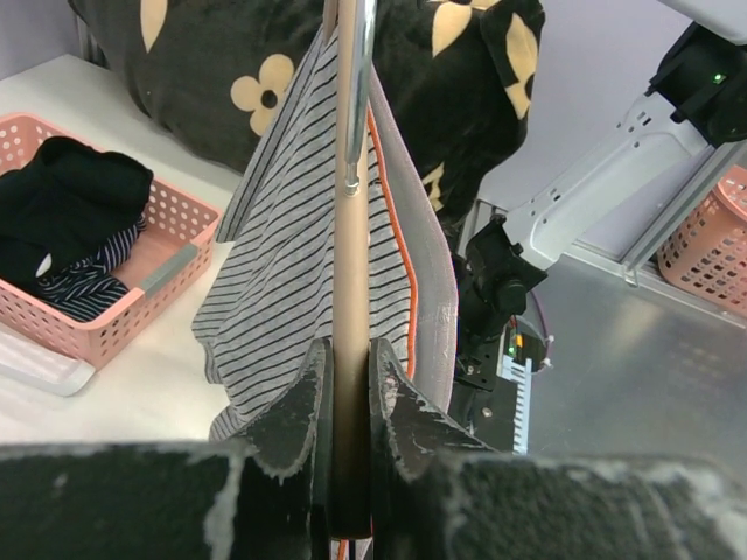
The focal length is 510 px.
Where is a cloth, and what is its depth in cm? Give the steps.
Location: (51, 210)
Endpoints: (15, 170), (86, 258)
Span in pixels = √((86 - 15)² + (258 - 170)²) = 113 px
Actual span ≈ 10.4 cm
Depth = focal length × actual span / span in pixels = 510 × 10.4 / 113 = 46.9 cm
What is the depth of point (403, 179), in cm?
17.4
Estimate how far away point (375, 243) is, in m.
0.17
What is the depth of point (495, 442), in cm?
54.7
